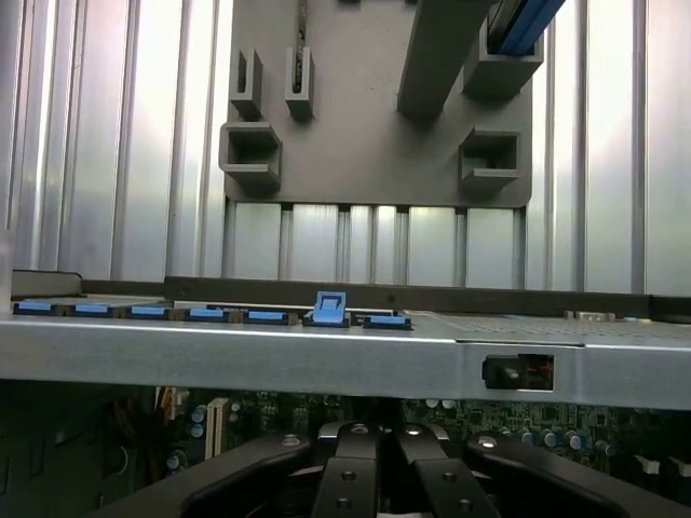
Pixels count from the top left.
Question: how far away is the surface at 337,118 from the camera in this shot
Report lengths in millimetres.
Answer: 295 millimetres

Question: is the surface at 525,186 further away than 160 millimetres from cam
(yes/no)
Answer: yes

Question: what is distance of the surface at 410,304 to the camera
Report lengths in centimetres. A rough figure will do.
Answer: 27 centimetres

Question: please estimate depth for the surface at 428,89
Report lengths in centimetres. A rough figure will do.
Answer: 26 centimetres

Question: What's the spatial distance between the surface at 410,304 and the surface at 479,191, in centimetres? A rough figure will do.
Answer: 9 centimetres

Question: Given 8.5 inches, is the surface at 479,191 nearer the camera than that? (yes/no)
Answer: no

